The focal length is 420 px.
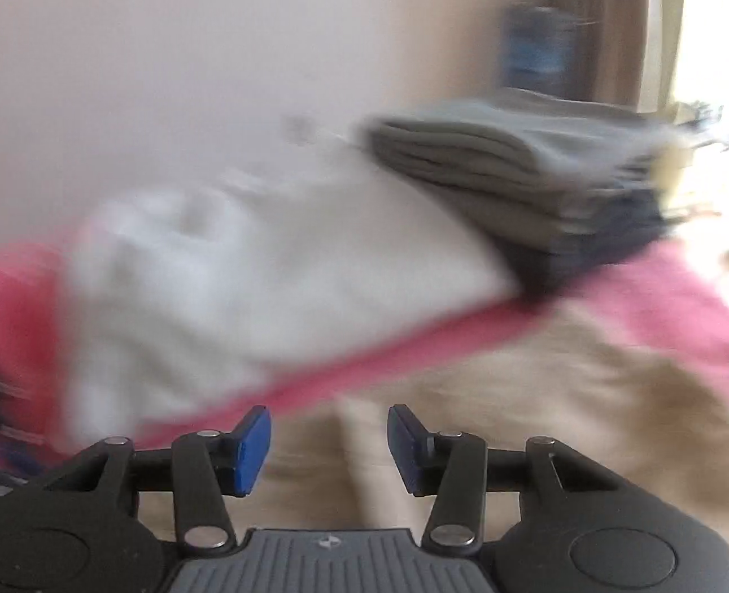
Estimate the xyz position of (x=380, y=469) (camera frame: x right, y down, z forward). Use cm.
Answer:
(0.8, 7.8, 18.1)

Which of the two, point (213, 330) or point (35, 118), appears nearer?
point (213, 330)

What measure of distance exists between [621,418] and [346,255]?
0.198 m

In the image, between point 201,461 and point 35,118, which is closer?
point 201,461

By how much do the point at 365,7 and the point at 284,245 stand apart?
1.040 metres

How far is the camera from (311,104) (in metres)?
1.100

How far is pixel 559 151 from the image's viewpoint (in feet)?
0.837

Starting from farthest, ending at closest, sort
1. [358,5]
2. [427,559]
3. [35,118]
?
[358,5] → [35,118] → [427,559]

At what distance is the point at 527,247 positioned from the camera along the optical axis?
286 millimetres

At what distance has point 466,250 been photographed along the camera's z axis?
27.9 centimetres

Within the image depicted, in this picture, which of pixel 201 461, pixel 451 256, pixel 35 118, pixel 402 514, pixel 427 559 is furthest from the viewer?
pixel 35 118

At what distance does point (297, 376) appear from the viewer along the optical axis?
230 millimetres

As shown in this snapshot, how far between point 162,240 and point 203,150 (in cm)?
90.7

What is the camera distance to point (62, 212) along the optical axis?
94.5 centimetres

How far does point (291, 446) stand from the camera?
19.6 centimetres

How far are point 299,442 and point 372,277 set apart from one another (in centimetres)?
10.7

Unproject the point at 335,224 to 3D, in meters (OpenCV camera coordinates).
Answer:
(-0.020, -0.050, 0.288)

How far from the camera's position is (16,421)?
8.04 inches

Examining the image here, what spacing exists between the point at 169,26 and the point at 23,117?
44.9cm

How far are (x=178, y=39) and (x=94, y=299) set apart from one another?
928 mm

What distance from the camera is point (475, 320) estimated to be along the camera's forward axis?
11.01 inches

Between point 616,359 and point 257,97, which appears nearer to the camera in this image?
point 616,359

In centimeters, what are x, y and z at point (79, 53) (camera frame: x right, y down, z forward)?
(-69.1, -62.0, 73.9)
